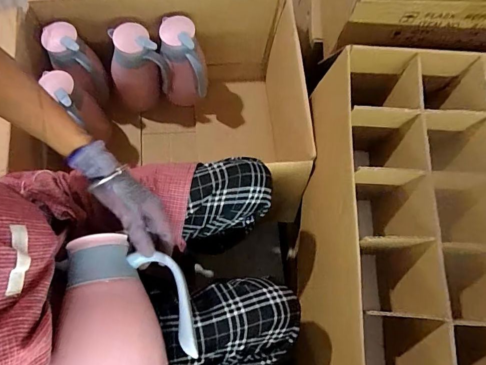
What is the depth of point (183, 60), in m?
0.911
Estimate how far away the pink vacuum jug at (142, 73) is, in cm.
94.9
